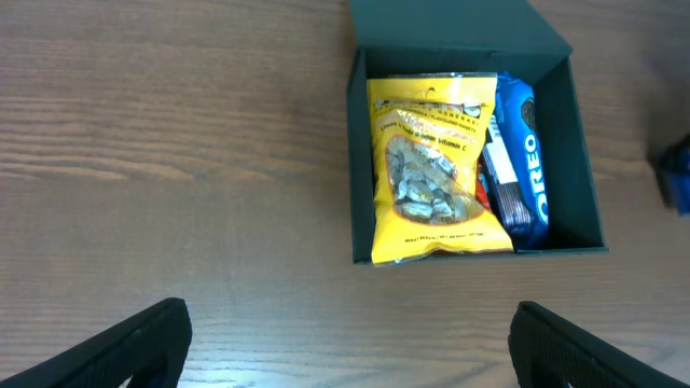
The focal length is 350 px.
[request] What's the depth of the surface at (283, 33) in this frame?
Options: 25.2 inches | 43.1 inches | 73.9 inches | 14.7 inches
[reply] 14.7 inches
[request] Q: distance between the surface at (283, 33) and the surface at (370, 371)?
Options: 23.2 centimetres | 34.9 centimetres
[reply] 34.9 centimetres
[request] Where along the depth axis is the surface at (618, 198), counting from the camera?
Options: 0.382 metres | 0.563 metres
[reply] 0.382 metres
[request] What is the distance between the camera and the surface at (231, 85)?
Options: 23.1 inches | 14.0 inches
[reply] 14.0 inches
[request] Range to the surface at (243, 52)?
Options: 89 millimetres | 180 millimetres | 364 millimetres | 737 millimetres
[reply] 364 millimetres
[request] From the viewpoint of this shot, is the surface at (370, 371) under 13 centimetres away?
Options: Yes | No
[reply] No
